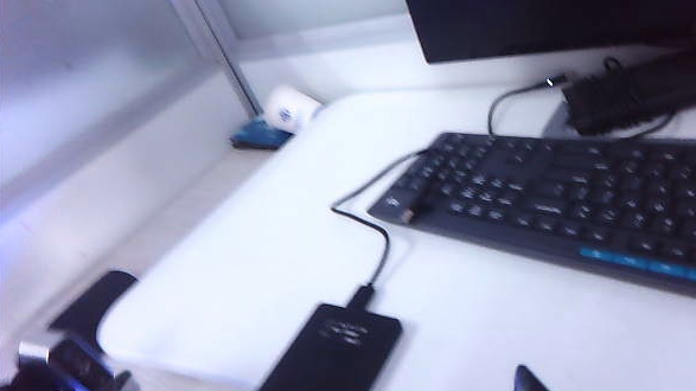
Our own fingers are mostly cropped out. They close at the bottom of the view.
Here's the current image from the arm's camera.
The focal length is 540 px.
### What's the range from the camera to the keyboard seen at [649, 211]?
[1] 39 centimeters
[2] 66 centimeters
1

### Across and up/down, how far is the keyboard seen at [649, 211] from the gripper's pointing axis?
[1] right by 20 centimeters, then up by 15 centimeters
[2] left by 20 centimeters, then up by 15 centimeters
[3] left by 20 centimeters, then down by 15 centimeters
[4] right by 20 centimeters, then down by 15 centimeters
4

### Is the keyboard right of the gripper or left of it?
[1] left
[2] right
2

